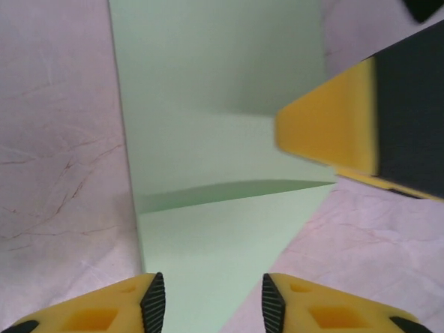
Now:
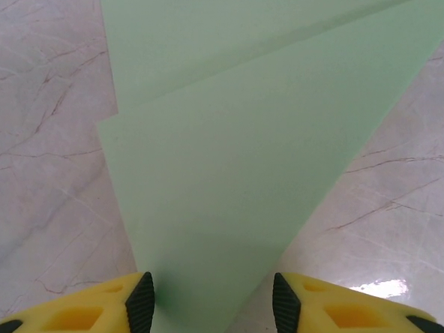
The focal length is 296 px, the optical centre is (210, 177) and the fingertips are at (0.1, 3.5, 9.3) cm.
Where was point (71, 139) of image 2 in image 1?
[90, 218]
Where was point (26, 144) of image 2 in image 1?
[47, 224]
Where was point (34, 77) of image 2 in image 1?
[56, 163]
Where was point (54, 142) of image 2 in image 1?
[74, 222]
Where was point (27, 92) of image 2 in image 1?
[48, 176]
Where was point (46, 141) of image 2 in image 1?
[67, 220]
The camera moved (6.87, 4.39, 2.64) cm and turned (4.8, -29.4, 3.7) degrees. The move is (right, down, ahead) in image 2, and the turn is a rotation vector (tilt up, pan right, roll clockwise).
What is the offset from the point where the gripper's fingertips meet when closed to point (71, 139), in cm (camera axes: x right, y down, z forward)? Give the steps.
In image 1: (90, 218)
Lens distortion: small
Corrected for the turn = (90, 218) rotated by (-4.8, 29.4, -3.7) degrees = (251, 243)
Shift in x = 251 - 71 = 180 px
Pixels from centre = 251 - 210 = 41 px
Depth = (focal length * move right - pixels from centre * move ahead) / shift = (296 * 6.87 - 41 * 2.64) / 180 = (2033.52 - 108.24) / 180 = 1925.28 / 180 = 10.7 cm
Right of the camera = (x - centre x) * depth / focal length = (71 - 210) * 10.7 / 296 = -5.0 cm
Down from the camera = (y - centre y) * depth / focal length = (139 - 177) * 10.7 / 296 = -1.4 cm
Offset = (right, down, depth) - fingertips = (-5.0, -1.4, 10.7) - (0.1, 3.5, 9.3) = (-5.1, -4.9, 1.4) cm
If I closed now, would that point be between the fingertips? no
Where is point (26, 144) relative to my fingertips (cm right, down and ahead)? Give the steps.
In image 1: (47, 224)
Lens distortion: small
Corrected for the turn = (47, 224) rotated by (-4.8, 29.4, -3.7) degrees = (215, 248)
Shift in x = 215 - 26 = 189 px
Pixels from centre = 215 - 210 = 5 px
Depth = (focal length * move right - pixels from centre * move ahead) / shift = (296 * 6.87 - 5 * 2.64) / 189 = (2033.52 - 13.2) / 189 = 2020.32 / 189 = 10.7 cm
Right of the camera = (x - centre x) * depth / focal length = (26 - 210) * 10.7 / 296 = -6.7 cm
Down from the camera = (y - centre y) * depth / focal length = (144 - 177) * 10.7 / 296 = -1.2 cm
Offset = (right, down, depth) - fingertips = (-6.7, -1.2, 10.7) - (0.1, 3.5, 9.3) = (-6.8, -4.7, 1.4) cm
If I closed now, would that point be between the fingertips? no
